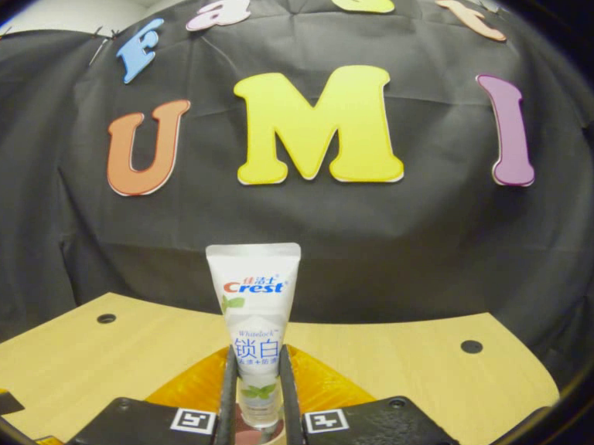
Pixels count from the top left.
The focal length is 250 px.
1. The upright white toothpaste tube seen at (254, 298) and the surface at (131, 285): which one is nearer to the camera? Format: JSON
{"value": "upright white toothpaste tube seen at (254, 298)"}
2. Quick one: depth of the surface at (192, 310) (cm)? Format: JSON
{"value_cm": 58.1}
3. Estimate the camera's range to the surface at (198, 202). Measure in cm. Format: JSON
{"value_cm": 55.8}
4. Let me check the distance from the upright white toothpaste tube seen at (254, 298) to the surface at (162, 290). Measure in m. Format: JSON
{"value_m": 0.633}
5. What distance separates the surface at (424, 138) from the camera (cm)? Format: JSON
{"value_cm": 45.5}
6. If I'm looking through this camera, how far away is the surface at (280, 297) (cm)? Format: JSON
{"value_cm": 10.3}
